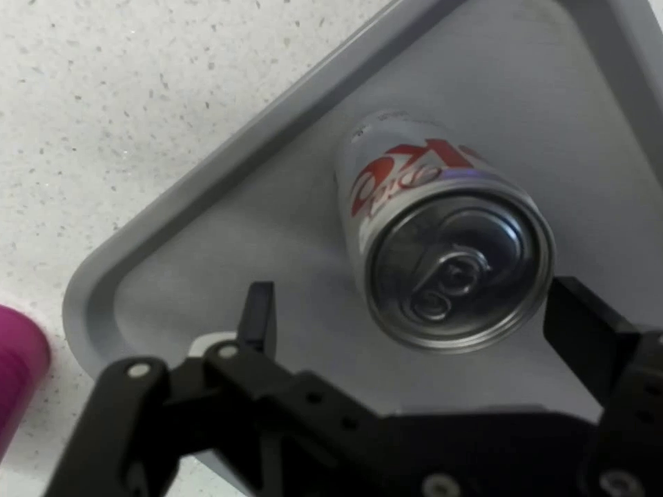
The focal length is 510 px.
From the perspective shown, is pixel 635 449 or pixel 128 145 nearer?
pixel 635 449

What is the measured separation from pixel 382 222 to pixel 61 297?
202mm

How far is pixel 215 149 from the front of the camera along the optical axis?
23.7 centimetres

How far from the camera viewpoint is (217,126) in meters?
0.233

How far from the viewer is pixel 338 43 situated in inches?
8.71

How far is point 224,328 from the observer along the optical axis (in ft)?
0.929

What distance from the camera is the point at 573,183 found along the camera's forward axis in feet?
0.844

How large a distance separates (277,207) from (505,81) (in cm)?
12.1

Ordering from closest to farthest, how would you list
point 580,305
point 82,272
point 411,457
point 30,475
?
point 411,457 < point 580,305 < point 82,272 < point 30,475

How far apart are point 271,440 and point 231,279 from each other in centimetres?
18.0

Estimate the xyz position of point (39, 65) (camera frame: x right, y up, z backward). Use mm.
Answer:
(-127, 80, -217)

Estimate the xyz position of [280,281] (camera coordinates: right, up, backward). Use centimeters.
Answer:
(-2.8, -1.8, -27.2)

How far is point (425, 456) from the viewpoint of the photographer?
3.06 inches

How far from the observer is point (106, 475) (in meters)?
0.080

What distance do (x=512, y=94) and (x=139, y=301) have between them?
0.214 metres

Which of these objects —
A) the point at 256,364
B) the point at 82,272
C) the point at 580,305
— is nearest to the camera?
the point at 256,364

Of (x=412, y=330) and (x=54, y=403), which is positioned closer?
(x=412, y=330)

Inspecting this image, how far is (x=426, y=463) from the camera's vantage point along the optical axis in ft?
0.249

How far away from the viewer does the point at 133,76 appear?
0.221 metres

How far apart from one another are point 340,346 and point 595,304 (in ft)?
0.564

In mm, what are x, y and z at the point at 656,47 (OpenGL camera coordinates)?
(138, 85, -220)

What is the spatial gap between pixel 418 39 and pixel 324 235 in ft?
0.335

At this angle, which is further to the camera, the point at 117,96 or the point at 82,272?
the point at 82,272
